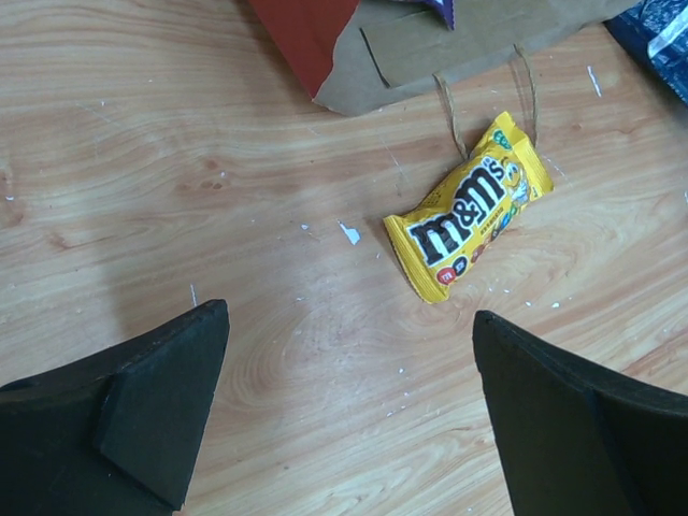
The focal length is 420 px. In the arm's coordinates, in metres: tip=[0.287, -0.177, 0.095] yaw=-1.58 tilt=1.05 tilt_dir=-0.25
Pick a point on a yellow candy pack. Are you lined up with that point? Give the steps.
Yellow candy pack: at (443, 237)
Where the gripper would land if it went straight down: (290, 314)
Gap right in the image ≈ 0.078 m
Gap up in the image ≈ 0.045 m
Image right, in the arm's axes = (cos(yaw), sin(yaw)) = (cos(-1.58), sin(-1.58)) = (-0.009, -1.000)
Image up, in the arm's axes = (-sin(yaw), cos(yaw)) = (1.000, -0.009)
Move = gap right × image right + gap up × image up = 0.078 × (-0.009, -1.000) + 0.045 × (1.000, -0.009) = (0.044, -0.078) m
New position = tip + move = (0.287, -0.177) + (0.044, -0.078) = (0.331, -0.255) m
Length of the move = √(0.044² + (-0.078)²) = 0.090 m
Lined up (within 0.02 m)? 0.090 ≥ 0.02, so no
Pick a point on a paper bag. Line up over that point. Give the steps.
Paper bag: at (361, 56)
Where the gripper would land if it went straight down: (290, 314)
Gap right in the image ≈ 0.036 m
Gap up in the image ≈ 0.155 m
Image right, in the arm's axes = (cos(yaw), sin(yaw)) = (cos(-1.58), sin(-1.58)) = (-0.009, -1.000)
Image up, in the arm's axes = (-sin(yaw), cos(yaw)) = (1.000, -0.009)
Move = gap right × image right + gap up × image up = 0.036 × (-0.009, -1.000) + 0.155 × (1.000, -0.009) = (0.155, -0.037) m
New position = tip + move = (0.287, -0.177) + (0.155, -0.037) = (0.442, -0.214) m
Length of the move = √(0.155² + (-0.037)²) = 0.159 m
Lined up before moving (within 0.02 m)? 0.159 ≥ 0.02, so no
